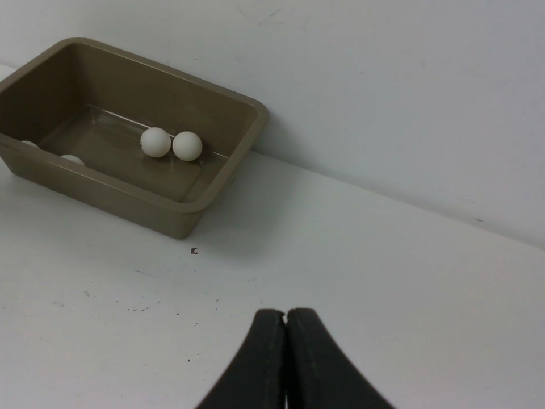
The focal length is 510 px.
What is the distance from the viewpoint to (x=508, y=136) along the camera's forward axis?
2.017 ft

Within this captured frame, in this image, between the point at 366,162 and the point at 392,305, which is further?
the point at 366,162

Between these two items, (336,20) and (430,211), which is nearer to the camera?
(336,20)

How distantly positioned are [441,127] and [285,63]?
0.680 ft

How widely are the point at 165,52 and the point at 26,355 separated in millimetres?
411

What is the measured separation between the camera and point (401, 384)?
0.535m

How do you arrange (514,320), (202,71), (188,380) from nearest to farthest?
(188,380), (514,320), (202,71)

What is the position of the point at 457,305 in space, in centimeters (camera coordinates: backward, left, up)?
(-61.6, -22.0, -12.0)

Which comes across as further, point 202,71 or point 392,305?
point 202,71

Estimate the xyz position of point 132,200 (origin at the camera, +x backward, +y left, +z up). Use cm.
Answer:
(-56.1, 15.3, 0.5)

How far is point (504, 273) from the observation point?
66.4cm

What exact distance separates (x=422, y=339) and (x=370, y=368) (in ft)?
0.250

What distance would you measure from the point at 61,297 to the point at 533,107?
554 millimetres

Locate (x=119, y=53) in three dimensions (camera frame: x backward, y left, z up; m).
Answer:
(-0.697, 0.205, 0.203)

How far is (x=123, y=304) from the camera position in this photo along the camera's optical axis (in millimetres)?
546

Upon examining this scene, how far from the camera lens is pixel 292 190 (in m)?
0.704

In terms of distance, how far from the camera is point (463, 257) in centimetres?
67.1

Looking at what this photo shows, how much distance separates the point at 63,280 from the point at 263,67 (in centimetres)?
35.0

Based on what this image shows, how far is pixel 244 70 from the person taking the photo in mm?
670

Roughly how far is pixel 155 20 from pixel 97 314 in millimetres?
374

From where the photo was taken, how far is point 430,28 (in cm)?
55.8

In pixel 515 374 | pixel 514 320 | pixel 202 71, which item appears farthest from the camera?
pixel 202 71

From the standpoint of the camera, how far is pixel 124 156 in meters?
0.697
